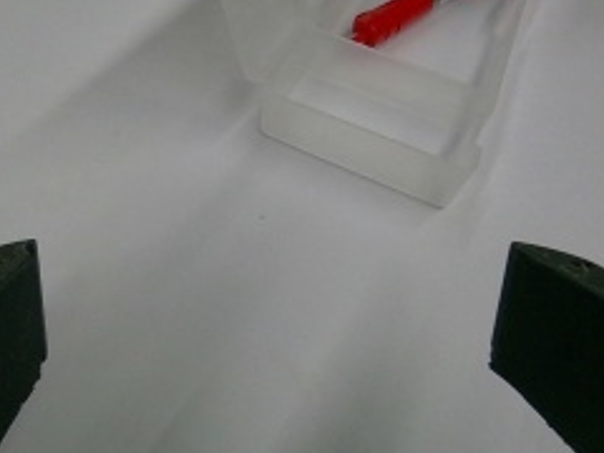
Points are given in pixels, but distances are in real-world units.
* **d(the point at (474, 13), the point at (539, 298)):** 21 cm
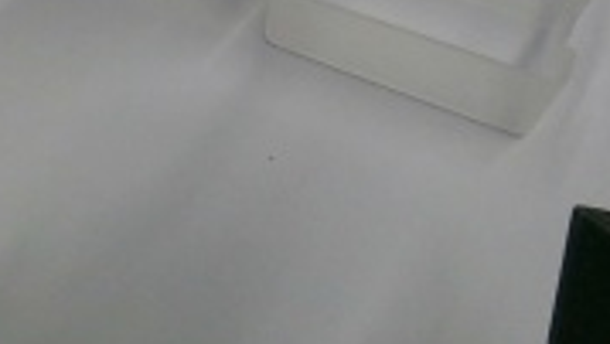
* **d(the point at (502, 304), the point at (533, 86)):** 5 cm
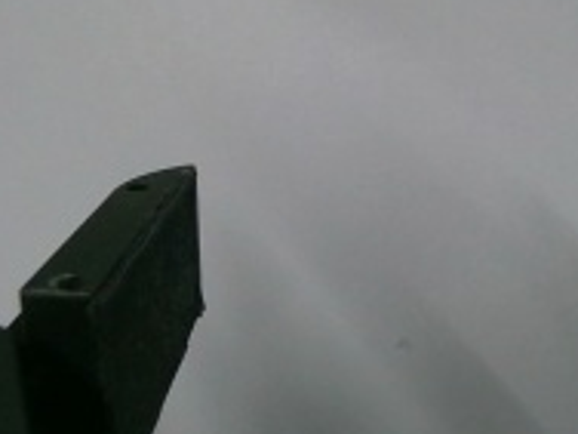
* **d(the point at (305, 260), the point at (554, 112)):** 7 cm
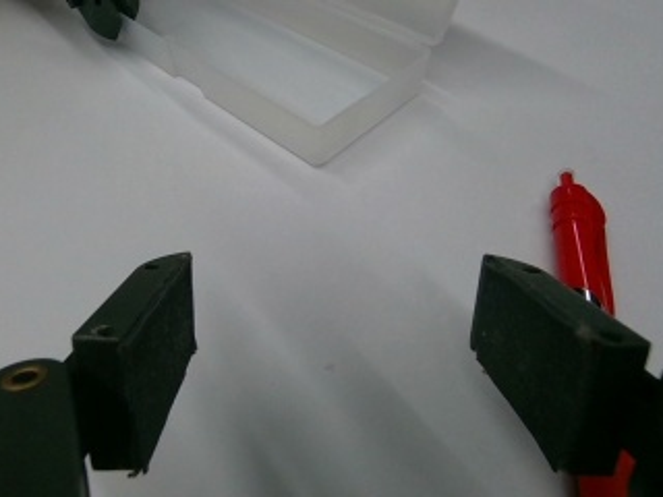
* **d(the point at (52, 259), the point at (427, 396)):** 13 cm
